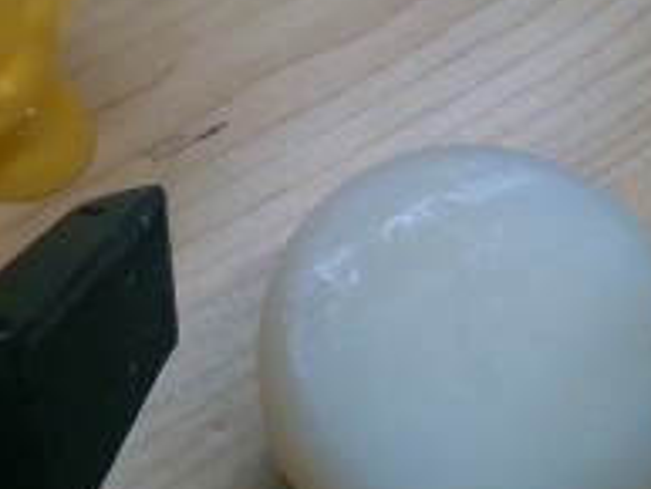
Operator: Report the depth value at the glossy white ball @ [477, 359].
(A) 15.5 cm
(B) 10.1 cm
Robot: B
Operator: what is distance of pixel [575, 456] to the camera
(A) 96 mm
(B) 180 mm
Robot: A
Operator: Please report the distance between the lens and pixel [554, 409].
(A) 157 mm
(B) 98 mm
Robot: B
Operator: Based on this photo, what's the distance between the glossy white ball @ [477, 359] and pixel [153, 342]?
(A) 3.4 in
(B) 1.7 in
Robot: B
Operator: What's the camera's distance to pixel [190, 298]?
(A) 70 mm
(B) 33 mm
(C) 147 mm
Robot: C
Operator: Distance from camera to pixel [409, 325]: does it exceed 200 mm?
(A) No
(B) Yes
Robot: A
